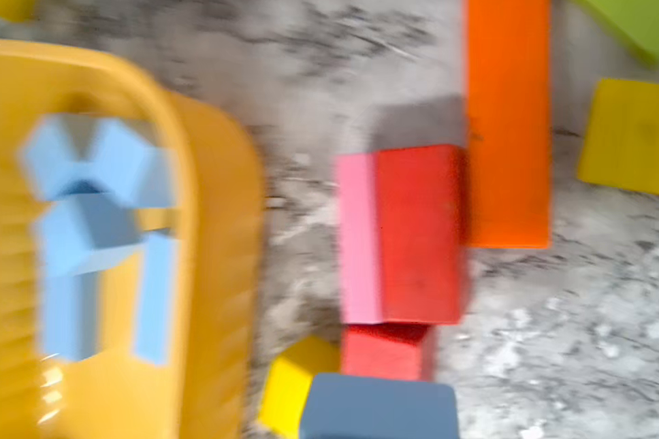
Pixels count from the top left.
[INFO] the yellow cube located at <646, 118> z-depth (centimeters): 13.7
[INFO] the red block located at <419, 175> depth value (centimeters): 16.3
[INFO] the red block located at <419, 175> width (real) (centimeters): 3.1
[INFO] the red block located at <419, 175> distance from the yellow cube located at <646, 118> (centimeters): 7.2
